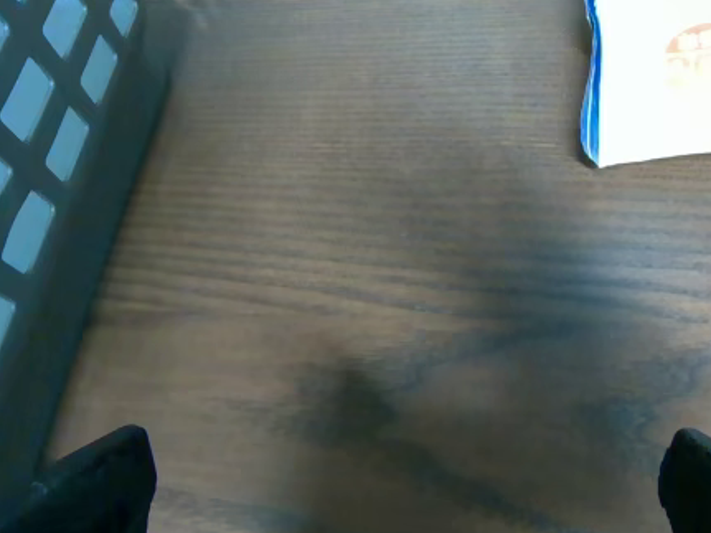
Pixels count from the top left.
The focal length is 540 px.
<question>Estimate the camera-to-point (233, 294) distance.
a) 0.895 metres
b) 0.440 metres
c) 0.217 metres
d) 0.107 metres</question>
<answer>c</answer>
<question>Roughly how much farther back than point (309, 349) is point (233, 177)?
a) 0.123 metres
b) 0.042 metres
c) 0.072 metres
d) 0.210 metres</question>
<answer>b</answer>
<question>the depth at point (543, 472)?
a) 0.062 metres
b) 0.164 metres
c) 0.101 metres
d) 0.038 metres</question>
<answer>b</answer>
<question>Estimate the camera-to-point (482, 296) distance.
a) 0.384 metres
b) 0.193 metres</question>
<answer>b</answer>
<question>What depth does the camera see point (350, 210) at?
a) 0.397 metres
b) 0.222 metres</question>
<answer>b</answer>
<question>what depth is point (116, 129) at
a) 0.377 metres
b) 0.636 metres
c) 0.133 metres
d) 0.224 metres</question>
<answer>d</answer>
